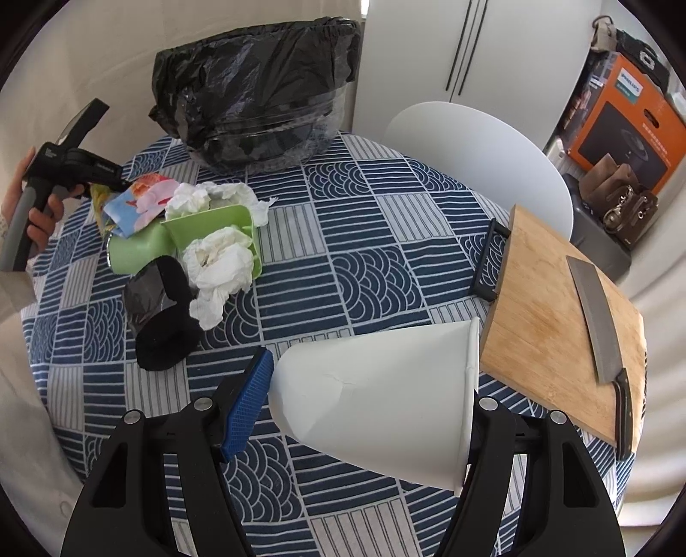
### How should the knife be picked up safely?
By its handle, avoiding the blade.

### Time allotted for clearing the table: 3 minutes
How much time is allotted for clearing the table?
The time allotted for clearing the table is 3 minutes.

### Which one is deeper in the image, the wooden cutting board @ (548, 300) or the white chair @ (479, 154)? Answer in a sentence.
My answer is the white chair.

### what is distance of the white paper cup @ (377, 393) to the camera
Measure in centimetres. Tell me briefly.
Approximately 9.1 centimeters.

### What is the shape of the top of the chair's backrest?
The top of the chair's backrest is curved and rounded.

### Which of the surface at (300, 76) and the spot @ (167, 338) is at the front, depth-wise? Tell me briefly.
Going with the spot @ (167, 338).

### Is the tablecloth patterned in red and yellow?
No, it is navy blue and white.

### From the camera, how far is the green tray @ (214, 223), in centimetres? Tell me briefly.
Roughly 20.8 centimeters.

